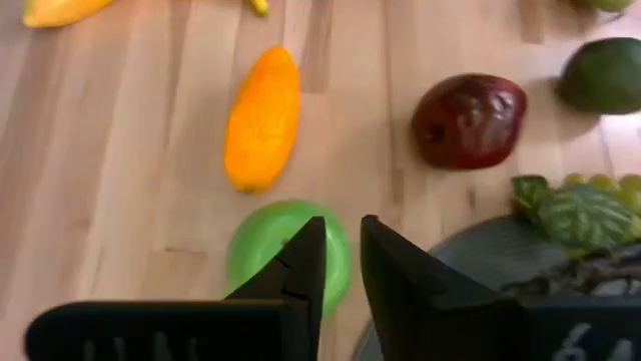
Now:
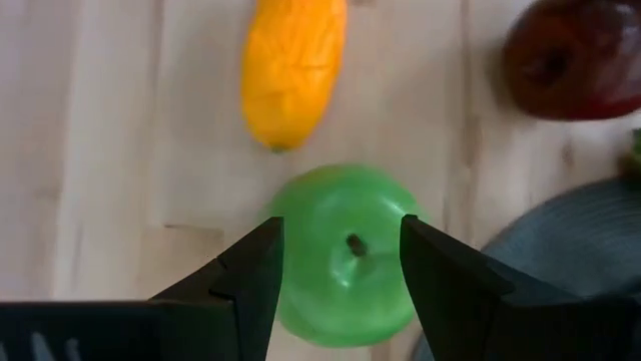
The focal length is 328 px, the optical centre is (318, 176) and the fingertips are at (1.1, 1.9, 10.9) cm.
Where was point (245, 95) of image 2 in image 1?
[226, 155]
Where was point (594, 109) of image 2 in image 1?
[468, 162]
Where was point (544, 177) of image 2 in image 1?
[453, 215]
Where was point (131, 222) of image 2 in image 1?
[141, 246]
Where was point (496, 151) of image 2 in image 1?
[414, 196]
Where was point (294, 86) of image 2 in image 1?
[258, 150]
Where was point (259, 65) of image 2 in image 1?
[235, 135]
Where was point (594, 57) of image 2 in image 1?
[460, 127]
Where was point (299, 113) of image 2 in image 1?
[262, 168]
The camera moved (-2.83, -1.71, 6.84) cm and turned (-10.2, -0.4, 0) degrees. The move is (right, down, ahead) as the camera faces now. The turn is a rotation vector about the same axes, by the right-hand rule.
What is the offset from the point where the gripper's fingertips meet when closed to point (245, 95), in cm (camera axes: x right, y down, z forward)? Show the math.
In image 1: (226, 155)
Lens distortion: small
With the camera's turn undone = (226, 155) rotated by (10.2, 0.4, 0) degrees = (226, 95)
Disparity in x = 226 - 245 = -19 px
Pixels from centre = 226 - 318 = -92 px
Depth = (focal length * move right - pixels from centre * move ahead) / disparity = (328 * (-2.83) - (-92) * 6.84) / (-19) = (-928.24 - (-629.28)) / (-19) = -298.96 / (-19) = 15.7 cm
Right of the camera = (x - centre x) * depth / focal length = (245 - 318) * 15.7 / 328 = -3.5 cm
Down from the camera = (y - centre y) * depth / focal length = (95 - 176) * 15.7 / 328 = -3.9 cm
From the fingertips = (right, down, depth) - fingertips = (-3.5, -3.9, 15.7) - (1.1, 1.9, 10.9) = (-4.6, -5.8, 4.8) cm
Would closing now pinch that exact spot? no
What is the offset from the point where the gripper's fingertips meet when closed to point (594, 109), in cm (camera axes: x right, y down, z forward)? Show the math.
In image 1: (468, 162)
Lens distortion: small
With the camera's turn undone = (468, 162) rotated by (10.2, 0.4, 0) degrees = (474, 102)
Disparity in x = 474 - 594 = -120 px
Pixels from centre = 474 - 318 = 156 px
Depth = (focal length * move right - pixels from centre * move ahead) / disparity = (328 * (-2.83) - 156 * 6.84) / (-120) = (-928.24 - 1067.04) / (-120) = -1995.28 / (-120) = 16.6 cm
Right of the camera ~ 14.1 cm
Down from the camera ~ -3.5 cm
From the fingertips = (right, down, depth) - fingertips = (14.1, -3.5, 16.6) - (1.1, 1.9, 10.9) = (13.0, -5.4, 5.7) cm
Would closing now pinch that exact spot? no
